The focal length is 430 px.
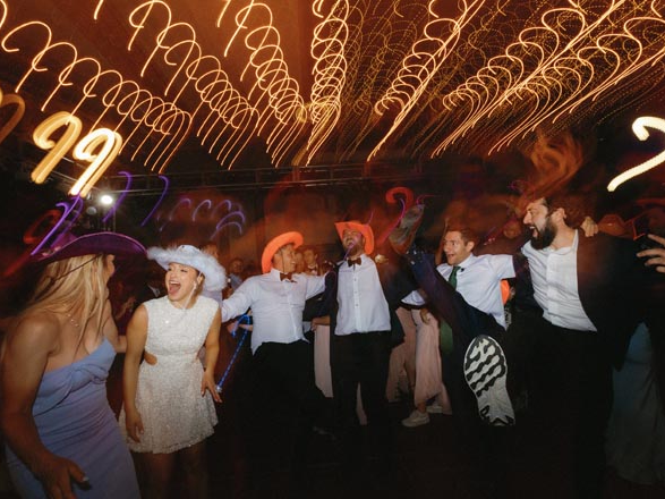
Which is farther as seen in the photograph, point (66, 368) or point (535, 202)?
point (535, 202)

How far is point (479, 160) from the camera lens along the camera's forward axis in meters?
12.9

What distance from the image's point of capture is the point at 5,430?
1623 mm

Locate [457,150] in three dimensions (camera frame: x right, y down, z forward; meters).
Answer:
(3.96, -3.15, 13.72)

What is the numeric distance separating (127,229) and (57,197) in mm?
4193

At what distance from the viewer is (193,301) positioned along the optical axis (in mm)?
2800

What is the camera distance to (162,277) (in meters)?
5.75

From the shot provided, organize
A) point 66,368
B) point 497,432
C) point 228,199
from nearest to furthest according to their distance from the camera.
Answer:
point 66,368 < point 497,432 < point 228,199

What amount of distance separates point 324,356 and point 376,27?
5172 mm

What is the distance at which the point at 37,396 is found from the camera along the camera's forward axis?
185 cm

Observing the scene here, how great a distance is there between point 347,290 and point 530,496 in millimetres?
2051

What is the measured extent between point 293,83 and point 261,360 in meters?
6.88

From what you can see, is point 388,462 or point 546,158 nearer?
point 388,462

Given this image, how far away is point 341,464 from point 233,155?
44.0 ft

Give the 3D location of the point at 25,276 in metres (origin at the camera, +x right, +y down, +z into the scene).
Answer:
(-1.43, 0.12, 2.03)

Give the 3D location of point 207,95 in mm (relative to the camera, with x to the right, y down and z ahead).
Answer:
(-2977, -3671, 10388)

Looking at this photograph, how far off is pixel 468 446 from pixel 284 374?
5.27 feet

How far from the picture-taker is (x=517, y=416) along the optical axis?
434 centimetres

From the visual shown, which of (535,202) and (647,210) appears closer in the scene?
(535,202)

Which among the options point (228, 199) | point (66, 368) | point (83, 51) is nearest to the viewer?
point (66, 368)

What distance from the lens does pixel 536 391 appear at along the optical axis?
504 cm

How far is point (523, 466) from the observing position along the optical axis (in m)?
3.37

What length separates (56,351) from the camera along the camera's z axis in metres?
1.85
